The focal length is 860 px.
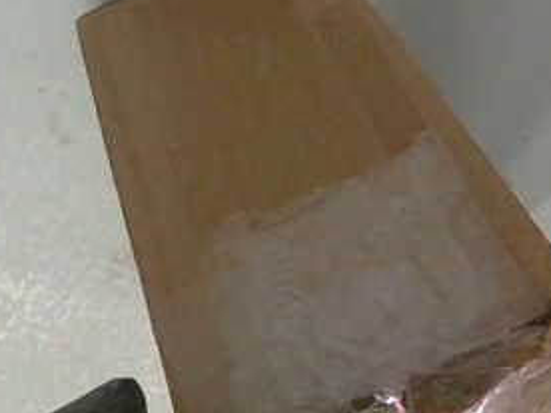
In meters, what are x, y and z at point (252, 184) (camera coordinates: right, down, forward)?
(-0.004, -0.004, 0.182)

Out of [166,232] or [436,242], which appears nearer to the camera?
[436,242]

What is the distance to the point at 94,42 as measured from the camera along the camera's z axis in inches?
9.75

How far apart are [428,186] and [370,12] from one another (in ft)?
0.229

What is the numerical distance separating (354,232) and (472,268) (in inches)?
0.97

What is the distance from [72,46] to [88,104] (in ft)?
0.069

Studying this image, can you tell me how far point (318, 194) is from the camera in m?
0.174

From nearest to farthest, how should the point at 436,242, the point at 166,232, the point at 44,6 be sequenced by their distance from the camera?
the point at 436,242, the point at 166,232, the point at 44,6

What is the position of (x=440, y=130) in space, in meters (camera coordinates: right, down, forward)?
(0.034, -0.016, 0.177)

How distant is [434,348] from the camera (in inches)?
5.59

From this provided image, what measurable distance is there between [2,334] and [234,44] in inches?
7.24

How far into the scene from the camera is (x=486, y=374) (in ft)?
0.459

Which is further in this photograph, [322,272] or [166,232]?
[166,232]

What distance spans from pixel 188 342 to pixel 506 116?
0.207 meters

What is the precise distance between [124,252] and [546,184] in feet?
0.566

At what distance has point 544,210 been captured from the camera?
0.364 m

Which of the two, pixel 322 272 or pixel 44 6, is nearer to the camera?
pixel 322 272

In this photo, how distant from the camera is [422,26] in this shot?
29.6 centimetres

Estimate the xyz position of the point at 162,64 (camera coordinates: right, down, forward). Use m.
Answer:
(-0.027, -0.035, 0.227)

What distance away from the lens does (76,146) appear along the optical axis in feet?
0.995

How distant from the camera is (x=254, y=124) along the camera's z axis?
0.196 m

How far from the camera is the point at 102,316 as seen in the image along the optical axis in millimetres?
355

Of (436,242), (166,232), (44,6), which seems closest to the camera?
(436,242)
